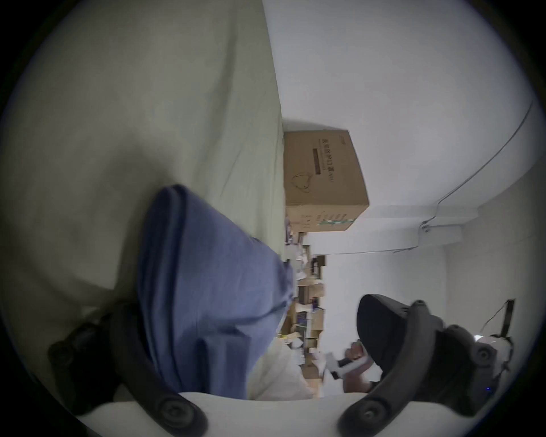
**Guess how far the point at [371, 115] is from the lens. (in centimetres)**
81.1

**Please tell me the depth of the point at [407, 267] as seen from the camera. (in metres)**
2.828

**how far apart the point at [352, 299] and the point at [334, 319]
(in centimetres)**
55.8

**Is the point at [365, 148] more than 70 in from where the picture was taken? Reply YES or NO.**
NO

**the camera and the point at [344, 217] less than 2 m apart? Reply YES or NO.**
YES

